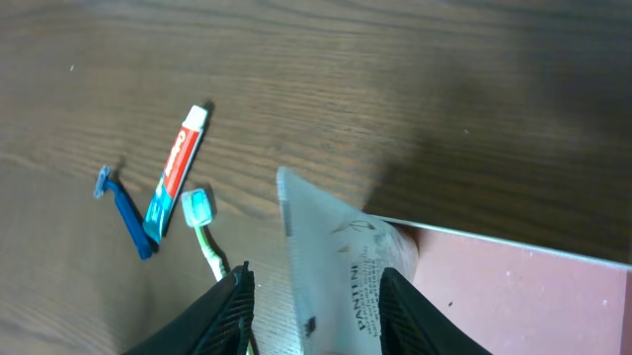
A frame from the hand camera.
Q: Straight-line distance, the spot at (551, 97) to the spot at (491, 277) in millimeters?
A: 147 millimetres
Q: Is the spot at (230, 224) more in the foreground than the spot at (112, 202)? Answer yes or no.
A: Yes
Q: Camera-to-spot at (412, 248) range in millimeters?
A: 243 millimetres
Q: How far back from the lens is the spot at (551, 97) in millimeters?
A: 247 millimetres
